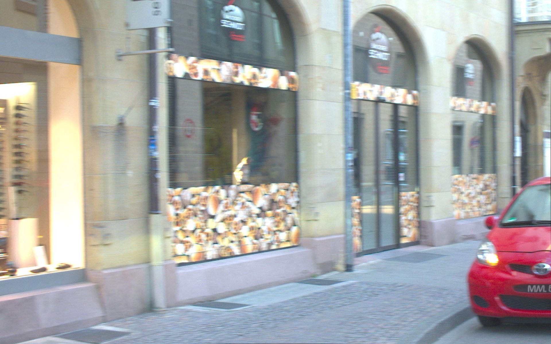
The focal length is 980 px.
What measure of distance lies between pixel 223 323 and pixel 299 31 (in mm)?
4598

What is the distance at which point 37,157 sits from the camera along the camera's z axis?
9.92 m

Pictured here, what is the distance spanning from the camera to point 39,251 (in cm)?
930

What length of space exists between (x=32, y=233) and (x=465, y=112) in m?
10.2

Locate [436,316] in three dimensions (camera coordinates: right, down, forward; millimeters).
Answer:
(1591, 1434, 9612)

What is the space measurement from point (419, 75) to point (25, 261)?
28.8 ft

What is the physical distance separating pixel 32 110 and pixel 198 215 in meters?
2.03

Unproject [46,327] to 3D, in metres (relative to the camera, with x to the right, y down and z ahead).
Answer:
(-1.89, 1.32, 8.20)

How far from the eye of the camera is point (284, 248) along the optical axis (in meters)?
12.0

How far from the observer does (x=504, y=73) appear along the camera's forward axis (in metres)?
19.4

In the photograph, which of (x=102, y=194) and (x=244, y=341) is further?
(x=102, y=194)

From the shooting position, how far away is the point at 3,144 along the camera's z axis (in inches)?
392

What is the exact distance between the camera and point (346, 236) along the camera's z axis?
512 inches

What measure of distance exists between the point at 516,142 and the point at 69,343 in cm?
1330

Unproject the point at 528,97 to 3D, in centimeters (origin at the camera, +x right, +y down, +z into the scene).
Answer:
(522, -146, 2017)

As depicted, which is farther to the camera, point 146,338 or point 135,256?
point 135,256

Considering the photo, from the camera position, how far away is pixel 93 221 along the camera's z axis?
9.02 metres

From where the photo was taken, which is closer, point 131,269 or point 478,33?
point 131,269

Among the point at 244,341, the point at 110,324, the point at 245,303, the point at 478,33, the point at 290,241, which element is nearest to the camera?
the point at 244,341

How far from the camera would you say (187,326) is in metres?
9.14

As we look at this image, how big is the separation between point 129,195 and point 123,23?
1587 mm

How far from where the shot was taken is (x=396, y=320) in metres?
9.40

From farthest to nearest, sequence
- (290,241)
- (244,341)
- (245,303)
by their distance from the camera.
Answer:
1. (290,241)
2. (245,303)
3. (244,341)
